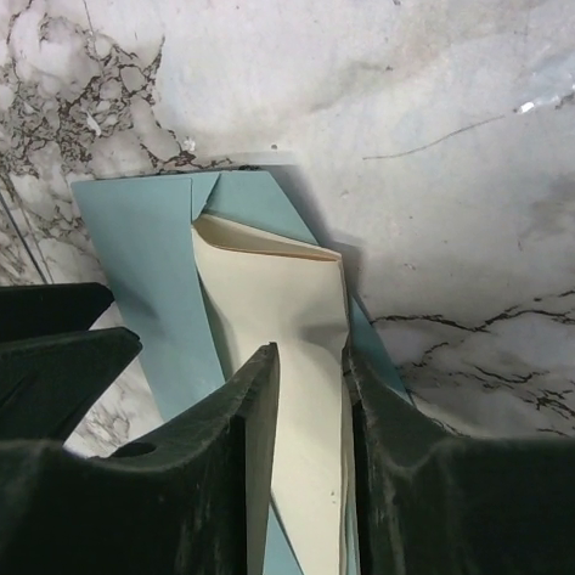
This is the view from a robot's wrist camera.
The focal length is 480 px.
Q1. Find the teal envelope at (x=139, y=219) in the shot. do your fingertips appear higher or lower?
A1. Lower

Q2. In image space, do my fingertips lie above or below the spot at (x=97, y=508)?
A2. Above

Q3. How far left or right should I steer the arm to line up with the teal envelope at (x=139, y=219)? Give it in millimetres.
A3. 69 mm to the left

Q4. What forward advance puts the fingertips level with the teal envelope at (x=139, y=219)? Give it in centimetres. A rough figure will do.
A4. Approx. 6 cm

